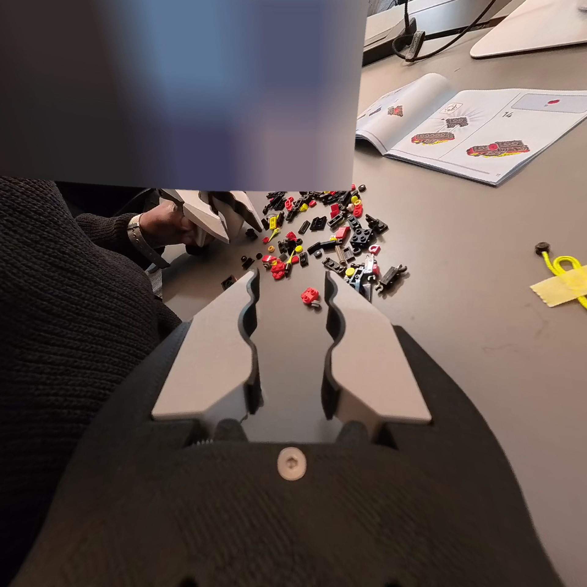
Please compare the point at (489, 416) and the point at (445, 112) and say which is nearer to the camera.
It's the point at (489, 416).
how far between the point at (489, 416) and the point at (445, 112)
Looks like 30.0 centimetres.
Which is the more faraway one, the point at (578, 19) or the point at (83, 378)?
the point at (578, 19)
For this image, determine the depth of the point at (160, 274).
Looks like 44.5 centimetres.
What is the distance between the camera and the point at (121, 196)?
Its depth is about 86.9 centimetres.
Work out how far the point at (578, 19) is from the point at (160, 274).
Estimated: 60.5 centimetres.
